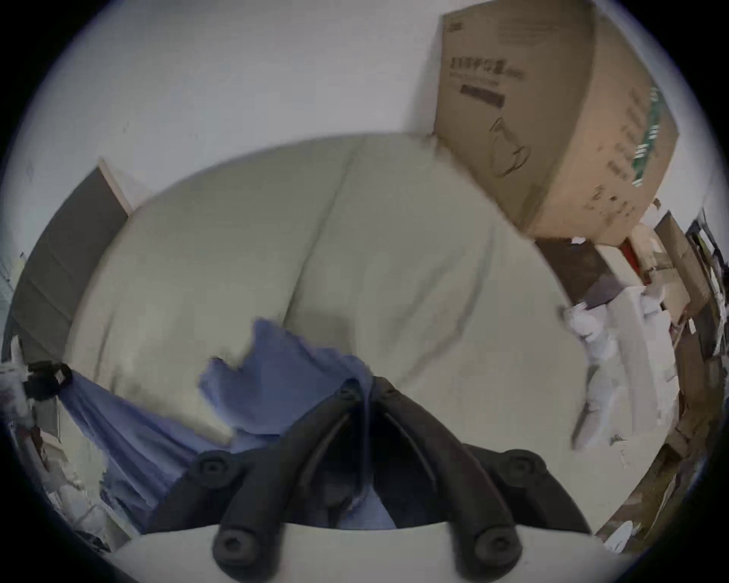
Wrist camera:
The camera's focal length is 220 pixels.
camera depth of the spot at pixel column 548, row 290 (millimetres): 265
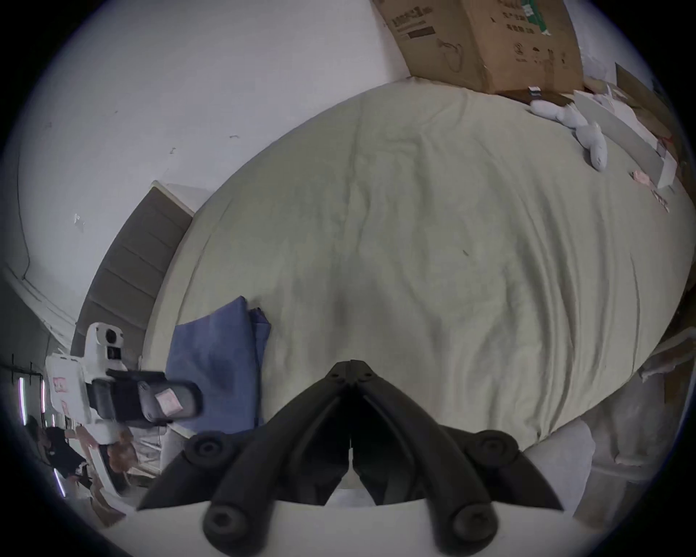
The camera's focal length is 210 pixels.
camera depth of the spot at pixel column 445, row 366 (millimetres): 136
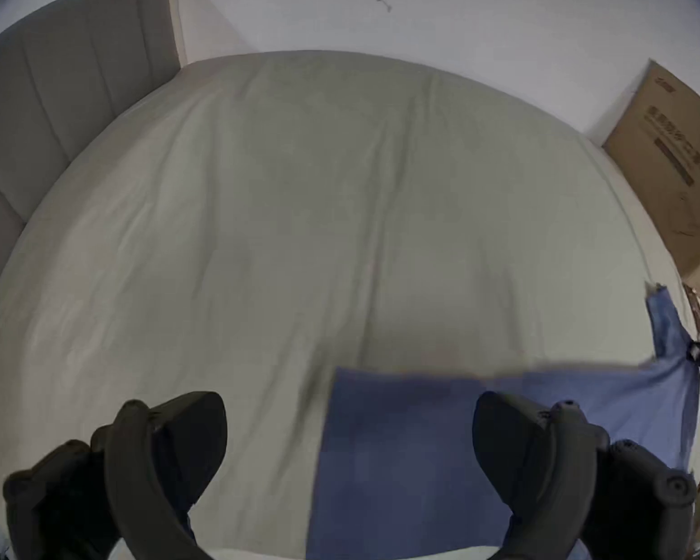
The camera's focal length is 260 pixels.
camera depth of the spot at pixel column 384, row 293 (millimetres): 176
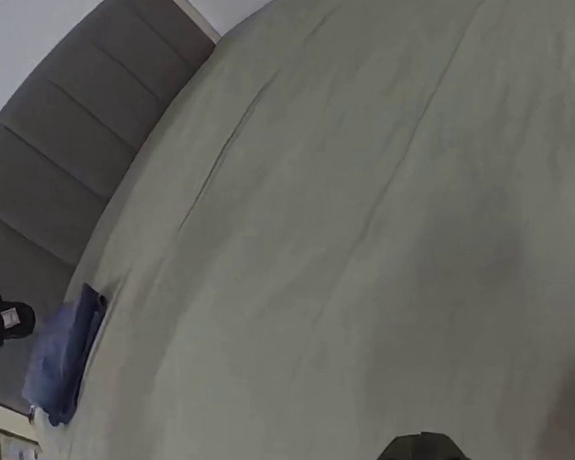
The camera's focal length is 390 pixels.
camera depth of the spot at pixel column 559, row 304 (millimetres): 121
